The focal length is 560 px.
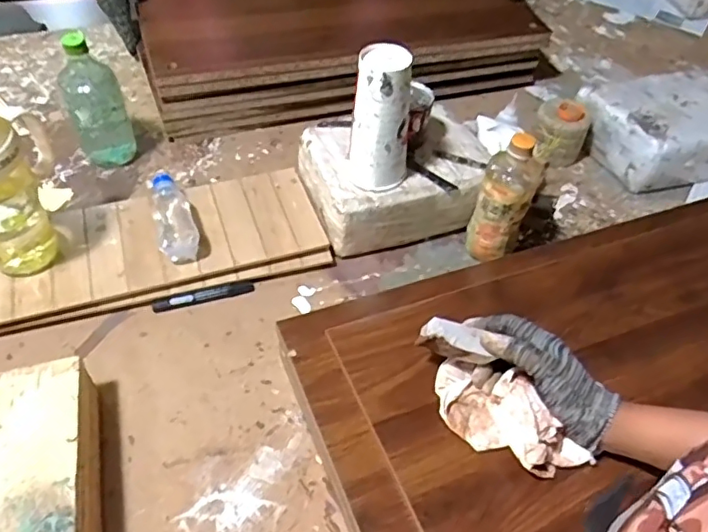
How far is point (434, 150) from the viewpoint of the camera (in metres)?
0.838

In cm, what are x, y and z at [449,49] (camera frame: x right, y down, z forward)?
(17.4, -39.5, 101.7)

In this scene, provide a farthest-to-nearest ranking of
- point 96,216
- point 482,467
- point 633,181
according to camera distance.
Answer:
point 633,181 > point 96,216 > point 482,467

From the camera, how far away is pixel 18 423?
0.535 metres

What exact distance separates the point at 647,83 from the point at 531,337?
2.401 feet

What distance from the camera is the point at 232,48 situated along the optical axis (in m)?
1.115

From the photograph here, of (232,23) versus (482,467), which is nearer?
(482,467)

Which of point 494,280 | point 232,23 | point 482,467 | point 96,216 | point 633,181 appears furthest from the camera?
point 232,23

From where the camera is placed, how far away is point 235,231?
0.793 metres

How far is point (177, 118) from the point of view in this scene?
3.119 ft

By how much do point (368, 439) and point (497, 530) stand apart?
13.8 cm

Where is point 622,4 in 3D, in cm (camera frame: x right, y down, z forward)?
(74.7, -72.8, 155.2)

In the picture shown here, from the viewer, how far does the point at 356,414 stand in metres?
0.562

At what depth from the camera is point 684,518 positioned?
0.826ft

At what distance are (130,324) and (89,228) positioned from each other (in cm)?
16.4

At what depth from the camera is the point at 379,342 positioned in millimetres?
621

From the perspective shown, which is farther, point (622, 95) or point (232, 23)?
point (232, 23)

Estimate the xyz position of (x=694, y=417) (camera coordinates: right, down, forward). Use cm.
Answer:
(27.7, 12.3, 45.4)

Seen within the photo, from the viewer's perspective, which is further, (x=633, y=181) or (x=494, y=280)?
(x=633, y=181)

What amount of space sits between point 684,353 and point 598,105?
52.1cm

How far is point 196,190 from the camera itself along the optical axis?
2.800 ft

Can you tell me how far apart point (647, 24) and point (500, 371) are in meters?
1.273

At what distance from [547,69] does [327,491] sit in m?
1.067
